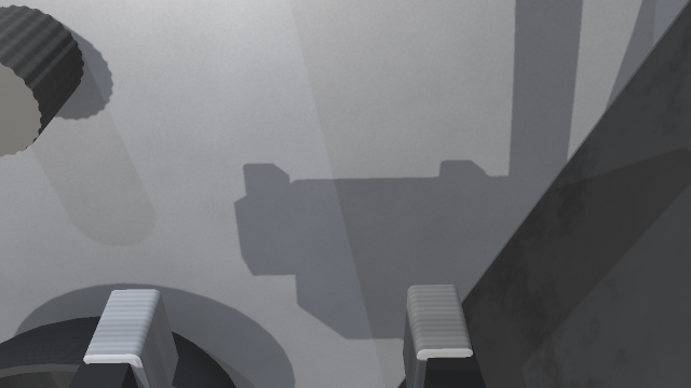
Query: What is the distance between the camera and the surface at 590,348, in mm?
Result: 557 mm
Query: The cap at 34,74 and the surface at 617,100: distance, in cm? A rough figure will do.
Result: 63 cm
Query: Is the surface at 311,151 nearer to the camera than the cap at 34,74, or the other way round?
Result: the cap at 34,74
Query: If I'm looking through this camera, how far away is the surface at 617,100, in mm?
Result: 633 mm
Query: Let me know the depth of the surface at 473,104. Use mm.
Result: 156 mm
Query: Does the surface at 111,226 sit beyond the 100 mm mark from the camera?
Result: yes
